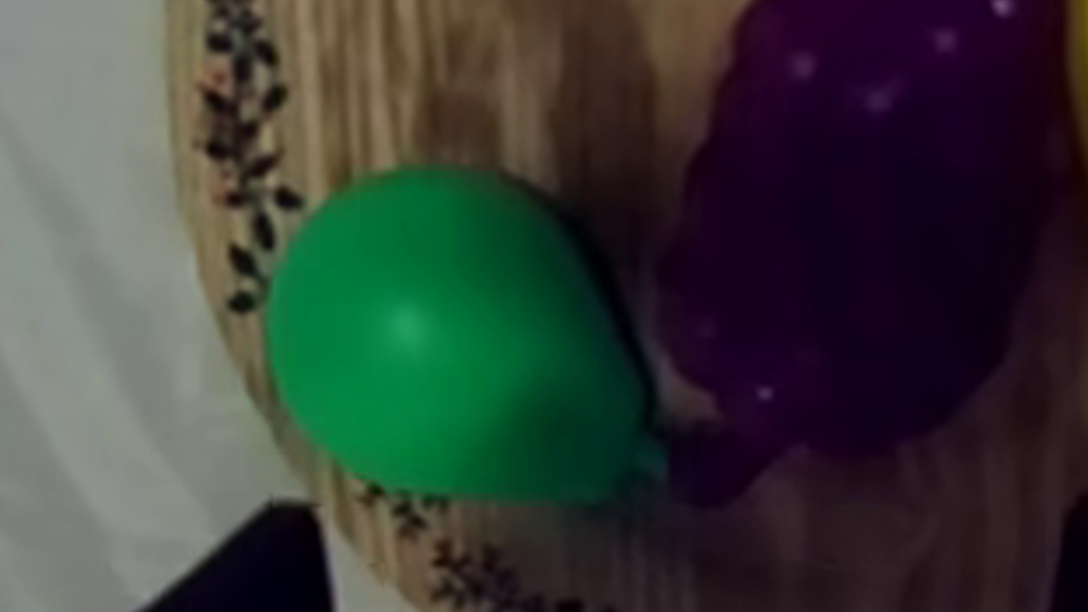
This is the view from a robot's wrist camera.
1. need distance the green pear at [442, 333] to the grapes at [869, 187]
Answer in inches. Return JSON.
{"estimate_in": 3.3}
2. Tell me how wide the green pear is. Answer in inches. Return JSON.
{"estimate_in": 3.0}
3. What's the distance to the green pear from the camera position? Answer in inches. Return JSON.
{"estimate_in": 9.9}
